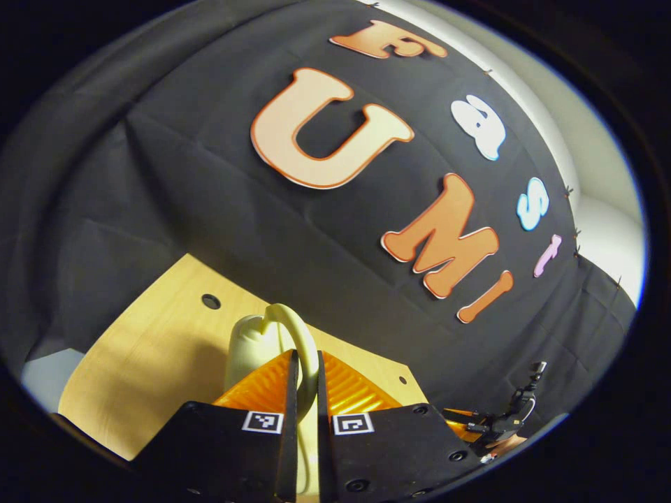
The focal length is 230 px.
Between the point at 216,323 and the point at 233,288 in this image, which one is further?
the point at 233,288

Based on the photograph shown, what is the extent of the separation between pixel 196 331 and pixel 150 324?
11.0cm

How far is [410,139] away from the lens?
1.541 feet

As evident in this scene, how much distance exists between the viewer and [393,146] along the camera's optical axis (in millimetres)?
484

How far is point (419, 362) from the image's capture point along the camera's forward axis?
2.956 ft

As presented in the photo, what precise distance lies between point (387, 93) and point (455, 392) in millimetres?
1420

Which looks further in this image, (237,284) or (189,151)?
(237,284)

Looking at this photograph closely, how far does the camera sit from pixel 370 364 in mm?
769

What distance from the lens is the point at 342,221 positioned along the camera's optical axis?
1.870 ft

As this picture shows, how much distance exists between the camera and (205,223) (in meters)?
0.537

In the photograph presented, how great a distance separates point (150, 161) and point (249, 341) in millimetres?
563

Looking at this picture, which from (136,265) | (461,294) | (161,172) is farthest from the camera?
(461,294)

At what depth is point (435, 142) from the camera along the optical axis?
0.481 meters

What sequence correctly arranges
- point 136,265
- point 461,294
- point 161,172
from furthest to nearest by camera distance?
1. point 461,294
2. point 136,265
3. point 161,172

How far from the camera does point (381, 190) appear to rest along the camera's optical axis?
53.5 centimetres

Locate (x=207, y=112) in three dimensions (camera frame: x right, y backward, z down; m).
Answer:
(-0.295, -0.374, -0.392)

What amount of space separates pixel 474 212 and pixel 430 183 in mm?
187

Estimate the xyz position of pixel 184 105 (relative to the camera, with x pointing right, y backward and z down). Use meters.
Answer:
(-0.349, -0.336, -0.417)

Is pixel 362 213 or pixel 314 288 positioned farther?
pixel 314 288

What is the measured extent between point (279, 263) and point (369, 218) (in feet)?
0.949

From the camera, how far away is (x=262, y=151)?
46.3 centimetres

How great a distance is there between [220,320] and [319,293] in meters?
0.313

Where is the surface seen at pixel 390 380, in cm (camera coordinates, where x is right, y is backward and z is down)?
(23.9, -74.5, 58.2)
